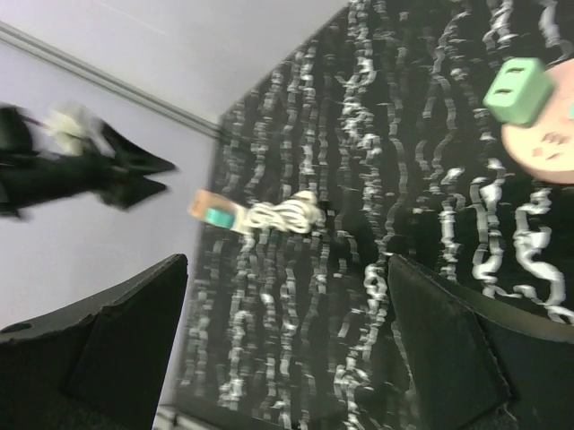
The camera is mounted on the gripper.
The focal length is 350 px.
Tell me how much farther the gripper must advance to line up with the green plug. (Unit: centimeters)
16.9 centimeters
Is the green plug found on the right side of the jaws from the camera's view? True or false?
true
